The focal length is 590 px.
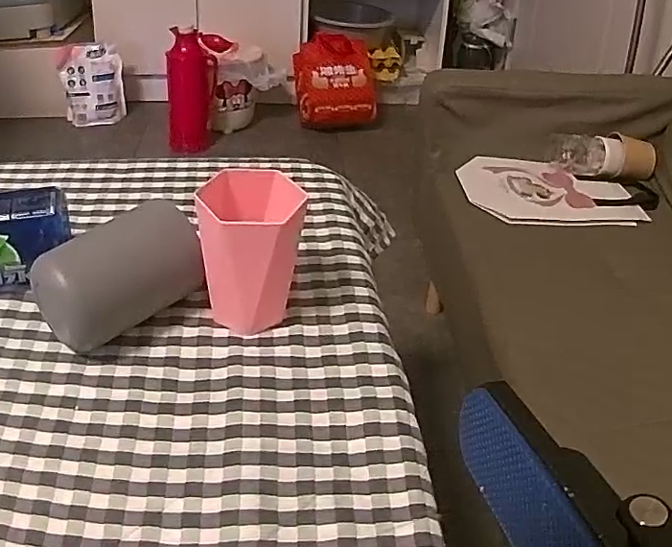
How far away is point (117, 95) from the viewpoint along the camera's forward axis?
1.706m

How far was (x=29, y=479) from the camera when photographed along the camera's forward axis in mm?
278

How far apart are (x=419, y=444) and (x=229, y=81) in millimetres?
1450

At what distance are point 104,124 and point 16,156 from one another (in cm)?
31.6

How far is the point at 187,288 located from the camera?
37.6 cm

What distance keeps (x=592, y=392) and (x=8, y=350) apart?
60.8 centimetres

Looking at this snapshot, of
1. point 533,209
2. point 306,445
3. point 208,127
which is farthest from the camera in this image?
point 208,127

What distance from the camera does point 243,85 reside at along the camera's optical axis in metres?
1.636

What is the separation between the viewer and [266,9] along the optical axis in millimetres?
1722

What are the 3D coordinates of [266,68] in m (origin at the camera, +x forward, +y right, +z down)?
(1.694, -0.199, -0.613)

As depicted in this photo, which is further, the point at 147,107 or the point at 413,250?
the point at 147,107

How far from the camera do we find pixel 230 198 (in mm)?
376

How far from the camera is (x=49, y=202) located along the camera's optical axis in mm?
375

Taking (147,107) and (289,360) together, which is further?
(147,107)

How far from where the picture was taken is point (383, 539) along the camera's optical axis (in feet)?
0.927

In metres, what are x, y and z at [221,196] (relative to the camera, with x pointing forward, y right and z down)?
(0.369, -0.072, -0.049)

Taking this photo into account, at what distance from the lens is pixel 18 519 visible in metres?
0.259

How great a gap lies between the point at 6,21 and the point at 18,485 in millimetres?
1773

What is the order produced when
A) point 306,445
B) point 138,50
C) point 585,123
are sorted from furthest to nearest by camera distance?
point 138,50
point 585,123
point 306,445

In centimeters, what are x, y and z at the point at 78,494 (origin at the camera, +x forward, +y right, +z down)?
(27.9, -13.1, 12.2)

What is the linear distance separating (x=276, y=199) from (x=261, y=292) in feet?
0.203

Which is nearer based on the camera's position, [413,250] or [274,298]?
[274,298]

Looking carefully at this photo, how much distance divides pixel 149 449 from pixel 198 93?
1.362 m
